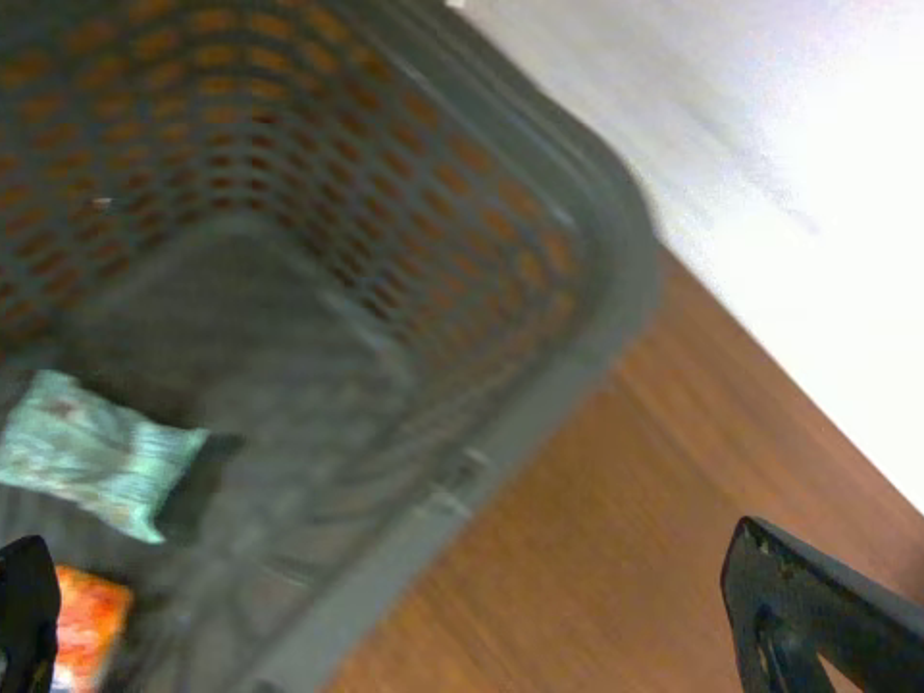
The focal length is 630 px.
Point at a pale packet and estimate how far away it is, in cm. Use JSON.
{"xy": [97, 459], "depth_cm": 41.3}
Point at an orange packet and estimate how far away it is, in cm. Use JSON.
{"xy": [89, 616], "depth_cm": 37.5}
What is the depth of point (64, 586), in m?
0.378
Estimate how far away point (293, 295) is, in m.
0.508
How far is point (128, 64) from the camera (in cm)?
34.4
